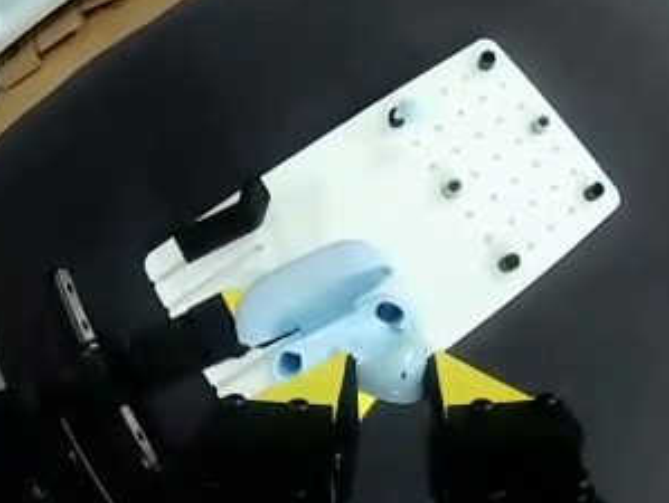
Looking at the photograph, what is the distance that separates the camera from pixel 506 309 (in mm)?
287

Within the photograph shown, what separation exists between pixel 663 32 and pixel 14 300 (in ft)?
1.954

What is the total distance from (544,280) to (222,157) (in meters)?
0.233

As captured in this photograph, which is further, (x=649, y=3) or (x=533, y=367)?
(x=649, y=3)

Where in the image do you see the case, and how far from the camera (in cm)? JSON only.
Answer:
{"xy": [318, 296], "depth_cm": 13.5}

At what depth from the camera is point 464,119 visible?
0.305 meters

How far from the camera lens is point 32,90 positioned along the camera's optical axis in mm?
1213

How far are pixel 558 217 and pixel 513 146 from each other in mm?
58

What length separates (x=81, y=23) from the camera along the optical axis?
1221mm

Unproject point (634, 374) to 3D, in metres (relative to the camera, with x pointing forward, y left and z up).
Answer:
(0.273, -0.201, -0.093)

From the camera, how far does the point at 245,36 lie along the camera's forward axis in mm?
335

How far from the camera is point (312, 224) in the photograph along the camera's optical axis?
0.993 feet

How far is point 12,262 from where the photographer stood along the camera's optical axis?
1.067 feet

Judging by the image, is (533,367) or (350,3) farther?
(350,3)

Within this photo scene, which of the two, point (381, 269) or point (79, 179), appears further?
point (79, 179)

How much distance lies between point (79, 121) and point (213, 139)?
12.8cm

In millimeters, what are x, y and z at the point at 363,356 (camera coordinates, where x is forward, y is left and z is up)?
(133, -8, -30)

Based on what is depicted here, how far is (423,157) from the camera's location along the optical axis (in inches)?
11.94
